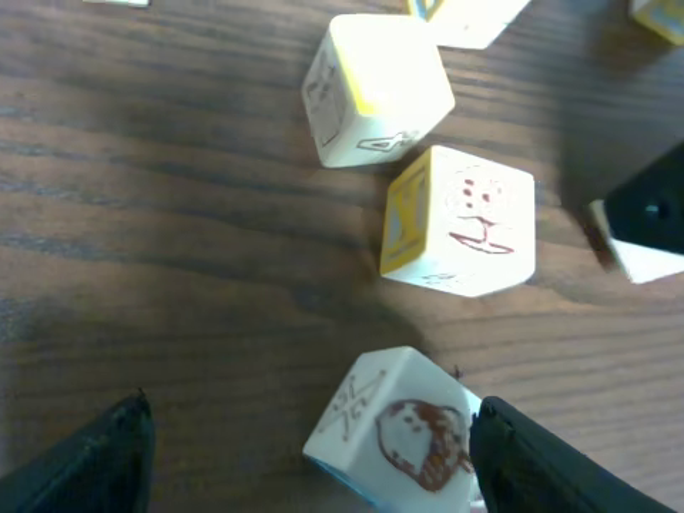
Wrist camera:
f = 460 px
### If the image is revealed gradually from the bottom up, which of the yellow-sided cube at (460,220) or the yellow-topped cube at (375,86) appears last?
A) the yellow-topped cube
B) the yellow-sided cube
A

### If this image were a map with north pointing up, which of the yellow-topped cube at (375,86) or the brown-picture block at (403,429) would lie further north?
A) the brown-picture block
B) the yellow-topped cube
B

### The yellow-sided cube at (460,220) would fall on which page of a book spread, left or right, if the image is printed as-is?
A) left
B) right
B

